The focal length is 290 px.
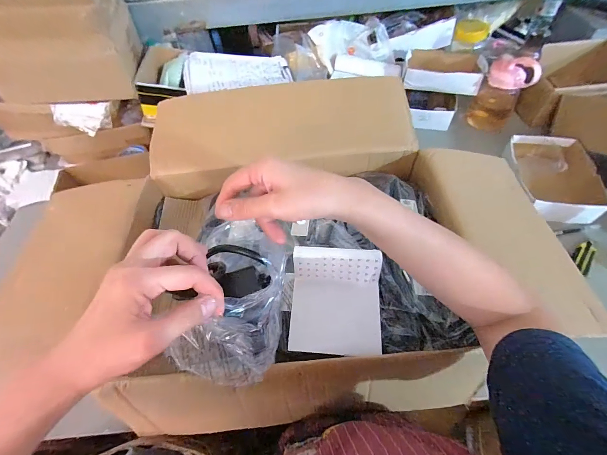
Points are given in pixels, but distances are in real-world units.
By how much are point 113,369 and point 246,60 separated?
91.0cm

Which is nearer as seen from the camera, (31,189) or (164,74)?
(164,74)

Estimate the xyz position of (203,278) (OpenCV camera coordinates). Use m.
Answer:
(-0.089, 0.045, 0.258)

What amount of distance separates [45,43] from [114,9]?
171mm

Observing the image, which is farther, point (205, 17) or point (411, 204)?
point (205, 17)

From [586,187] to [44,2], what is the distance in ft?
4.259

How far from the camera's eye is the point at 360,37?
0.974 m

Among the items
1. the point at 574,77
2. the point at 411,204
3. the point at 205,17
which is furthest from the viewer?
the point at 574,77

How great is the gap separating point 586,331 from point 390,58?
94.5cm

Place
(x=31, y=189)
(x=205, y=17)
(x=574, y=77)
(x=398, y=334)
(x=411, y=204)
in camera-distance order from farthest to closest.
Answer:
(x=574, y=77), (x=31, y=189), (x=205, y=17), (x=411, y=204), (x=398, y=334)

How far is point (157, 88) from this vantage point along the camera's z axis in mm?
816

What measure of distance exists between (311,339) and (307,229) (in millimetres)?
181

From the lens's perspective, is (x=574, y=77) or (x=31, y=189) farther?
(x=574, y=77)

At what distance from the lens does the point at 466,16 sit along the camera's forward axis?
1132mm

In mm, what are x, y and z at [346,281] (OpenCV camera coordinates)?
(63, 79, 428)

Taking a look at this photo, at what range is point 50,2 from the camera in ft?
1.937

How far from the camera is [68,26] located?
63.2 centimetres

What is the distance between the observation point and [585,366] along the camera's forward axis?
0.243 metres

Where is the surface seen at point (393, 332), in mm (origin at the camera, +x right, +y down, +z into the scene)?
(130, 152, 420)

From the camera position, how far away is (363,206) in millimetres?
275

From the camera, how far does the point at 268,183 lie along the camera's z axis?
0.280 m

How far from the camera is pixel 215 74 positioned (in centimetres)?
82.9

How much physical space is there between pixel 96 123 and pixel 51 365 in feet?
2.632
